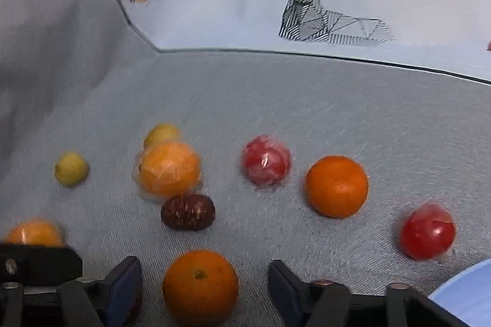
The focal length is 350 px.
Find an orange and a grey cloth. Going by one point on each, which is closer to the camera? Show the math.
Orange: pixel (201, 282), depth ≈ 15.5 cm
Grey cloth: pixel (30, 64), depth ≈ 26.5 cm
Compare the depths: 15.5 < 26.5
Closer to the camera: orange
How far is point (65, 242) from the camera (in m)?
0.224
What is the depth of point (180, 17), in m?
0.397
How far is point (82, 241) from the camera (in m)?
0.221
